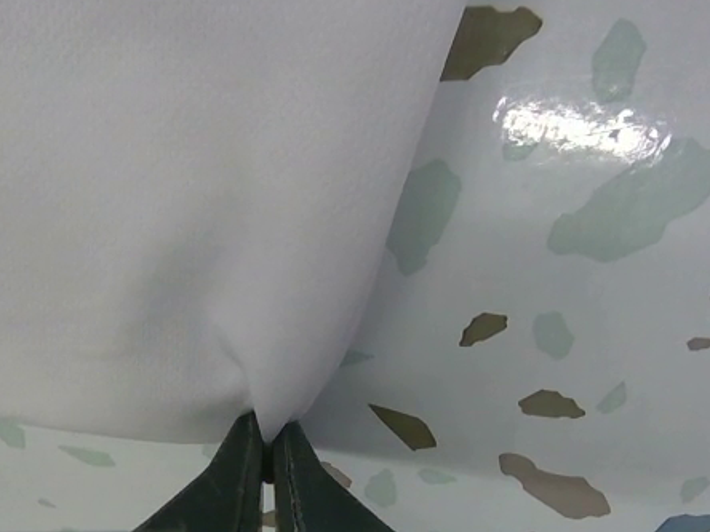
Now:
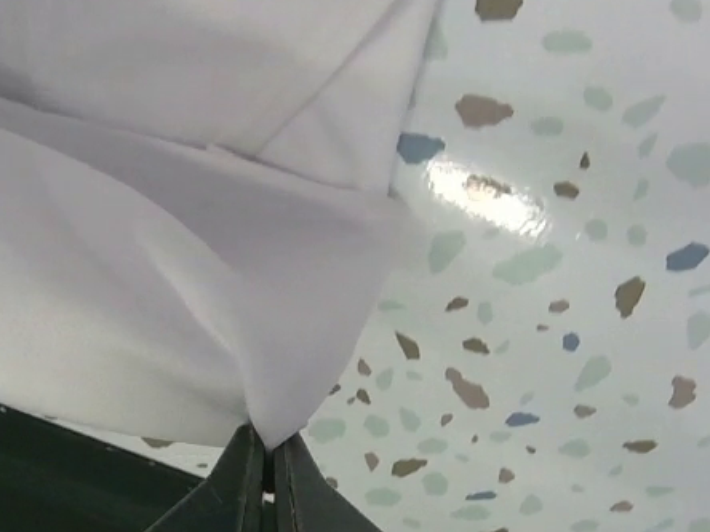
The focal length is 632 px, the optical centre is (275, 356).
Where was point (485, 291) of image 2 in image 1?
[540, 289]
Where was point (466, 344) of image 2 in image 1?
[527, 405]
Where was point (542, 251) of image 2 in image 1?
[667, 162]
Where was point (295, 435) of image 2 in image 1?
on the gripper
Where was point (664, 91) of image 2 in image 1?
out of view
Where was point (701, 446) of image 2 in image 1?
out of view
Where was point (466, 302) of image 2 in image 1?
[502, 321]
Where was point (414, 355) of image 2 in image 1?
[425, 441]
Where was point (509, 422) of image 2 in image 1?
out of view
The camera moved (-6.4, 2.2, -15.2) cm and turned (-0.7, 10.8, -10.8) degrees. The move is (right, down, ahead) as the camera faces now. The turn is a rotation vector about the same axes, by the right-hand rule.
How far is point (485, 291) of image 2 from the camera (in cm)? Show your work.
In image 1: (540, 289)
Lens distortion: small
With the camera's turn undone = (540, 289) rotated by (0.7, -10.8, 10.8) degrees = (417, 323)
Shift in x = 417 − 485 = -68 px
Pixels from centre = 417 − 275 = 142 px
Depth = (focal length × move right − pixels from centre × move ahead) ÷ shift = (632 × (-6.4) − 142 × (-15.2)) ÷ (-68) = (-4044.8 − (-2158.4)) ÷ (-68) = -1886.4 ÷ (-68) = 27.7 cm
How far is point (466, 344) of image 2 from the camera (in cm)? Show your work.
In image 1: (527, 405)
Lens distortion: small
With the camera's turn undone = (527, 405) rotated by (0.7, -10.8, 10.8) degrees = (386, 428)
Shift in y = 428 − 344 = 84 px
Pixels from centre = 428 − 356 = 72 px
Depth = (focal length × move down − pixels from centre × move ahead) ÷ shift = (632 × 2.2 − 72 × (-15.2)) ÷ 84 = (1390.4 − (-1094.4)) ÷ 84 = 2484.8 ÷ 84 = 29.6 cm
